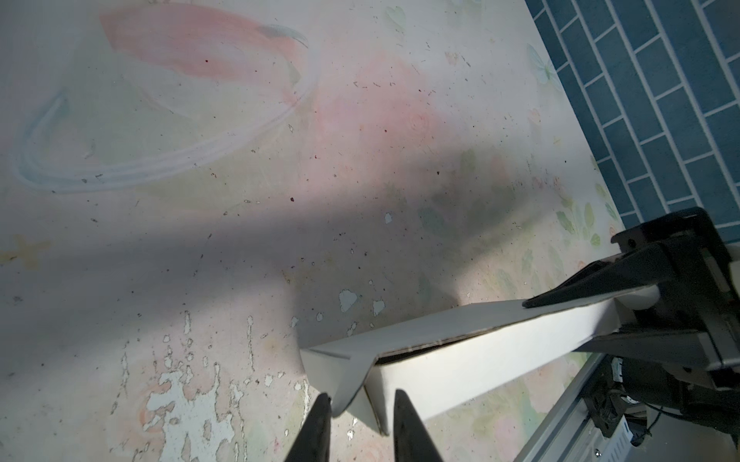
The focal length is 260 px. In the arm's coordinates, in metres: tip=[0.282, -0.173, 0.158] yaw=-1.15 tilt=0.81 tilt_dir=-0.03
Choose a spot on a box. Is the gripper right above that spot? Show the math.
Box: at (480, 360)
Where the gripper would land: (346, 395)
Offset right in the picture ≈ 0.066 m
Offset up in the picture ≈ 0.010 m
Picture right, in the arm's axes = (cos(yaw), sin(yaw)) = (cos(-1.15), sin(-1.15)) = (0.408, -0.913)
Picture up, in the arm's axes = (-sin(yaw), cos(yaw)) = (0.913, 0.408)
Move = offset right × picture right + offset up × picture up = 0.066 × (0.408, -0.913) + 0.010 × (0.913, 0.408) = (0.036, -0.056) m
New position = tip + move = (0.282, -0.173) + (0.036, -0.056) = (0.318, -0.229) m
Distance to move = √(0.036² + (-0.056)²) = 0.067 m
Lined up (within 0.02 m)? 0.067 ≥ 0.02, so no
